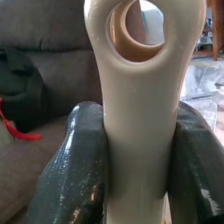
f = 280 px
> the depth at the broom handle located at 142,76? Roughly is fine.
6 centimetres.
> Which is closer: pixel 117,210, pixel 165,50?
Pixel 165,50.
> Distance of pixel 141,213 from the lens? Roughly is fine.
9 centimetres.
